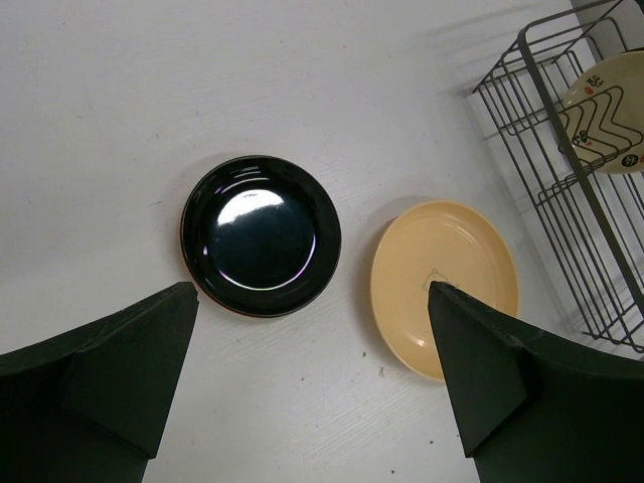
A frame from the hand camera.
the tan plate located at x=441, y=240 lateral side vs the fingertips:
right
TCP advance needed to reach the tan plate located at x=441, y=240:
0.211 m
